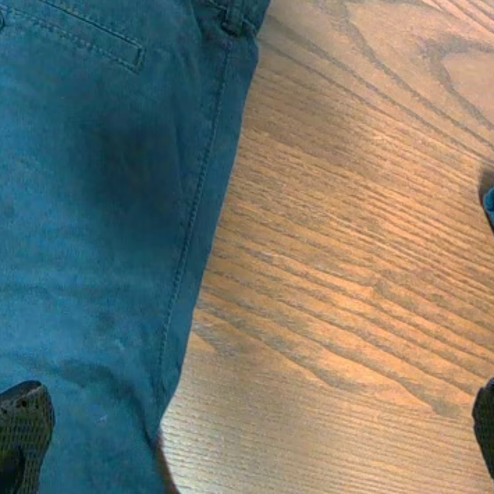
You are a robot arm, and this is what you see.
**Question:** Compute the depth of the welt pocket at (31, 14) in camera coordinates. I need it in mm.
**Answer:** From the lens, the welt pocket at (31, 14) is about 208 millimetres away.

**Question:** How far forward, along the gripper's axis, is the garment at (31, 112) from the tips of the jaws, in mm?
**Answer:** Projected onto the approach axis, the distance from the fingertips to the garment at (31, 112) comes to 139 millimetres.

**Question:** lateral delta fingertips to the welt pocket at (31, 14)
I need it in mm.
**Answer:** The side offset from the fingertips to the welt pocket at (31, 14) works out to 109 millimetres left.

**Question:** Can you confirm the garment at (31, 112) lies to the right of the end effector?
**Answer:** No.

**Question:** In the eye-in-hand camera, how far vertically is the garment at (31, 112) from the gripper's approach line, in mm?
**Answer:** In the wrist view, the vertical jog that puts the tool tip in line with the garment at (31, 112) is 36 millimetres up.

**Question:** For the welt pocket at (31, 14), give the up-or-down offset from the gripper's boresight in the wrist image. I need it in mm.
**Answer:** In the eye-in-hand camera, the up/down gap between the gripper's aim and the welt pocket at (31, 14) is 76 millimetres up.

